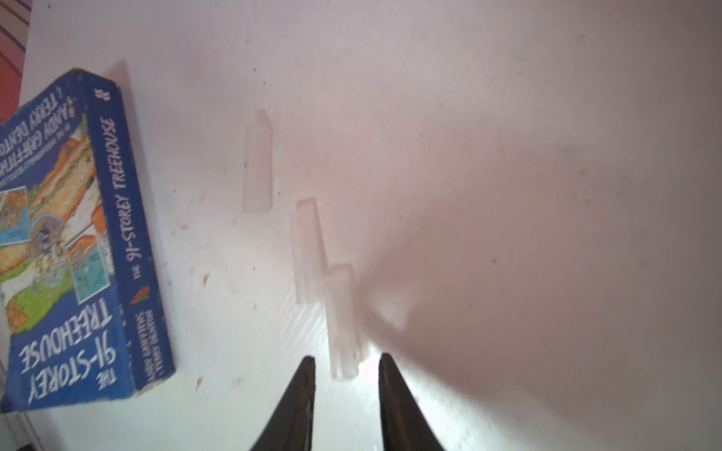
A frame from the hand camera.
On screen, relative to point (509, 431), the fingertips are higher.
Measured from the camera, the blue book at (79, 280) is 16.6 cm away.
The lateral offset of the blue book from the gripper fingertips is 17.9 cm to the left.
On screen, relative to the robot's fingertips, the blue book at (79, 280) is higher.
